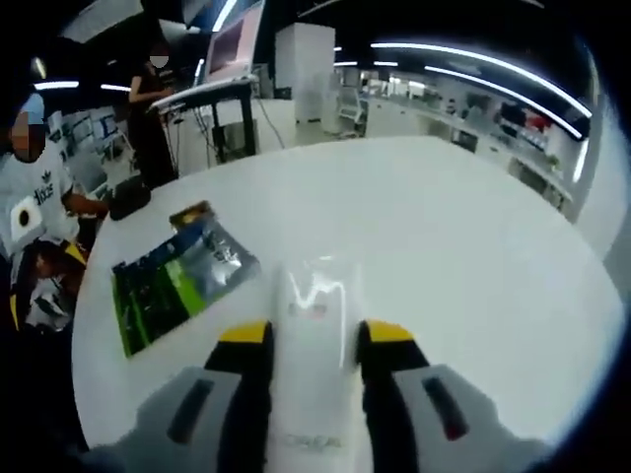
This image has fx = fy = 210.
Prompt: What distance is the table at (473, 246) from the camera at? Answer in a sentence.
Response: The table at (473, 246) lies at roughly 0.21 m from the camera.

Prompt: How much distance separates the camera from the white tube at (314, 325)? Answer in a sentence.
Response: In this image, the depth of the white tube at (314, 325) is roughly 0.14 m.

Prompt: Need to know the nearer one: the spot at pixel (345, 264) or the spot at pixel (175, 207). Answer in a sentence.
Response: Of the two, the spot at pixel (345, 264) and the spot at pixel (175, 207), the one nearest the camera is the spot at pixel (345, 264).

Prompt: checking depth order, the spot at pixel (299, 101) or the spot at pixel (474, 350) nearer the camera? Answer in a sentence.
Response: Measured from the camera, the closer of the spot at pixel (299, 101) and the spot at pixel (474, 350) is the spot at pixel (474, 350).

